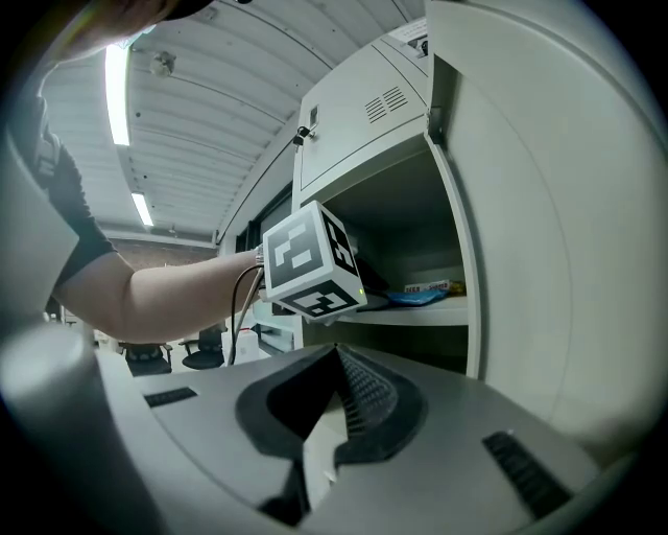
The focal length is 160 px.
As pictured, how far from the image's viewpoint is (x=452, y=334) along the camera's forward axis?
421mm

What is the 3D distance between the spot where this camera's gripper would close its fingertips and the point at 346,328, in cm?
26.5

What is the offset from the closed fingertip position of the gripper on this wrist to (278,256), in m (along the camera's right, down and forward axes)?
(-0.041, -0.061, 0.018)

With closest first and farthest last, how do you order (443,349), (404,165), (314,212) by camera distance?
(314,212), (404,165), (443,349)

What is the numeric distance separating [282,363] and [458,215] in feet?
0.575

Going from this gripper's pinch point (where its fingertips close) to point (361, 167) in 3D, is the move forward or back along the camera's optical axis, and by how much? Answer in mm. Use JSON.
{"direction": "forward", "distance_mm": 104}

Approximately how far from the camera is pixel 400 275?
56.5cm

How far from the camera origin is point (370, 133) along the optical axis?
0.195m

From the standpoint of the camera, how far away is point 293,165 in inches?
64.20

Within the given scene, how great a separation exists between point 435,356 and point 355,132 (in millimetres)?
645

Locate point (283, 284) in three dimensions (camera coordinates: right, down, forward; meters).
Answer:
(-0.040, 0.014, 0.115)

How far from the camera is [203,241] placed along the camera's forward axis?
3421 mm

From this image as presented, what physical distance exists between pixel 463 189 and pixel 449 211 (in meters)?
0.365

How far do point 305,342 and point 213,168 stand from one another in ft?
8.779

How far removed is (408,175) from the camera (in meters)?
0.224

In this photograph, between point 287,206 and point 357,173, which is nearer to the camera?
point 357,173

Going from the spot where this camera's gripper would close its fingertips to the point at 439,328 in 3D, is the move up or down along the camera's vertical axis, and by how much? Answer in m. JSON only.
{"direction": "down", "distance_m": 0.153}

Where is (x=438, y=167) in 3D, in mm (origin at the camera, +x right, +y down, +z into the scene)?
(108, -105, 134)

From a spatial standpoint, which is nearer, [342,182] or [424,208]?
[342,182]

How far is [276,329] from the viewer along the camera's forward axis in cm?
212.5

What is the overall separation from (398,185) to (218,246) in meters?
4.801

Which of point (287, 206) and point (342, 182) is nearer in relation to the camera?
point (342, 182)

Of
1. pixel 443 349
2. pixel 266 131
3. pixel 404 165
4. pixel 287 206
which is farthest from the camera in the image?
pixel 287 206

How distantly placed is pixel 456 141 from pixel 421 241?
17.74 inches

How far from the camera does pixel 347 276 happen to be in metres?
0.118

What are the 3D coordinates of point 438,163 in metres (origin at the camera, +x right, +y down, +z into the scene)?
(0.107, -0.109, 0.132)

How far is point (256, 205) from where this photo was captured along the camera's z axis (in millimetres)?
2359
